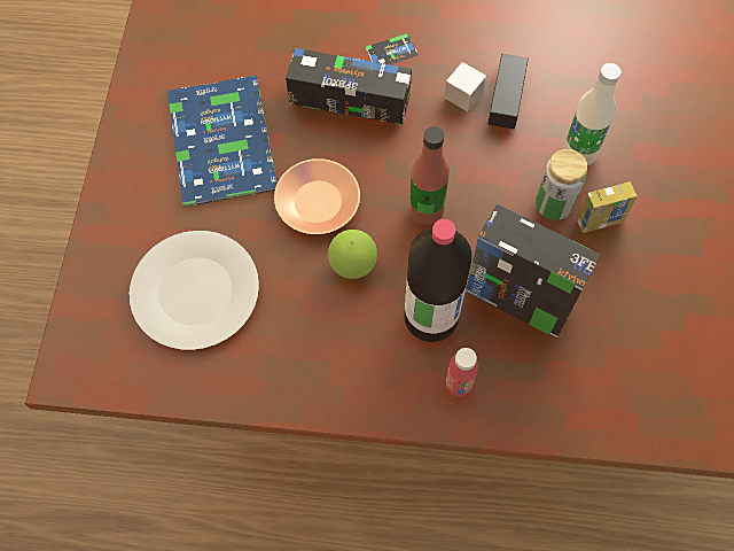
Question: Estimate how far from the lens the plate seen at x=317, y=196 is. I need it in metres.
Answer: about 1.54 m

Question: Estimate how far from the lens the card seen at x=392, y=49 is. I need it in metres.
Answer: about 1.67 m

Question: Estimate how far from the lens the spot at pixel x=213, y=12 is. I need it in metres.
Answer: about 1.71 m

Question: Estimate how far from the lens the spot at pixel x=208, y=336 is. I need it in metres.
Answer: about 1.43 m

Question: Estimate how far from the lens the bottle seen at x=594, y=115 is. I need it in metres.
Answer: about 1.43 m

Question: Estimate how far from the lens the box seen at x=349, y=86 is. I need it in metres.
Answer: about 1.55 m

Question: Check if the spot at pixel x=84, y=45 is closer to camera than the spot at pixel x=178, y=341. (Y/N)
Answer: N

